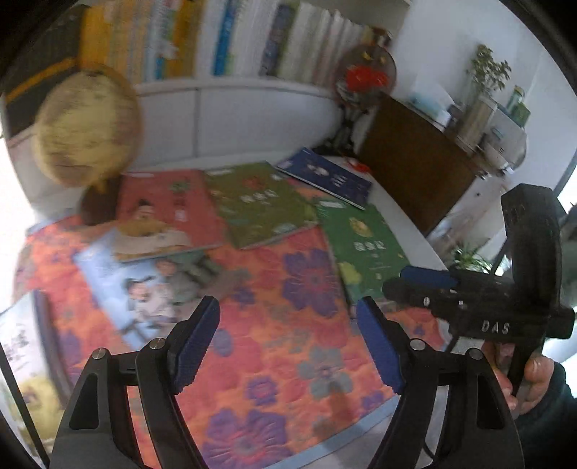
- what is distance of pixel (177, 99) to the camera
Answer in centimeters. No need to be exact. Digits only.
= 34
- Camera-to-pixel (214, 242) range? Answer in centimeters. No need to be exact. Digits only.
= 32
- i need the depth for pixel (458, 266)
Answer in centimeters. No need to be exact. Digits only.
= 134
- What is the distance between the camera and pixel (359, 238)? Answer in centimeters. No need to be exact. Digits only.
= 39
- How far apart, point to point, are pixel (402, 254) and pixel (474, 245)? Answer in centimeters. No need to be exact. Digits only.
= 146
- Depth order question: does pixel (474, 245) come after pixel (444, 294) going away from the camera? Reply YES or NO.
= YES
